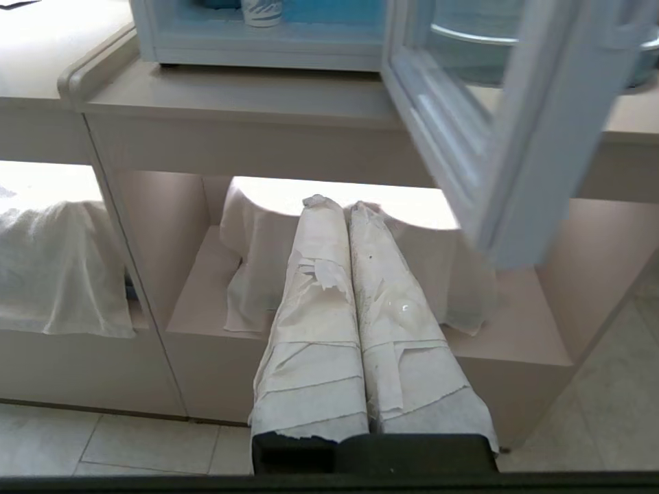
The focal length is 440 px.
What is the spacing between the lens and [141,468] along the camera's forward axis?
106.3 centimetres

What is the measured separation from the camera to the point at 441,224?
790 mm

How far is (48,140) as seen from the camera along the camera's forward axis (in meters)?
0.598

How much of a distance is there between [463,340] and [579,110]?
726 millimetres

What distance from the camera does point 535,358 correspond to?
0.894 meters

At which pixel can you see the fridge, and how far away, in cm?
[250, 48], 60.5 cm

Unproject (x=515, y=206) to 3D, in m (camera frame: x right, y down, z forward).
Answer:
(0.118, -0.026, 0.289)

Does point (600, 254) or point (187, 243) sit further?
point (187, 243)

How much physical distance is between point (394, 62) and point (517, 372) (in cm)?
67.1

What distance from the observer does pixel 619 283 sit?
2.501 ft

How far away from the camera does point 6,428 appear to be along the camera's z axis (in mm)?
1112

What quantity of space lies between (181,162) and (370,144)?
0.260 metres

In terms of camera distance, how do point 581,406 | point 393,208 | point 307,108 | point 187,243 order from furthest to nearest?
point 581,406
point 187,243
point 393,208
point 307,108

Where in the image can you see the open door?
[483,136]

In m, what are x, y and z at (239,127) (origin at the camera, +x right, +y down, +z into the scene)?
(-0.115, -0.153, 0.565)

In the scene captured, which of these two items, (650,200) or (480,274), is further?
(480,274)

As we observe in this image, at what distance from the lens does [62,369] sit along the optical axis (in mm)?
1012

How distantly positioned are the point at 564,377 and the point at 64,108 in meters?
0.994

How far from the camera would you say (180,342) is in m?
0.913
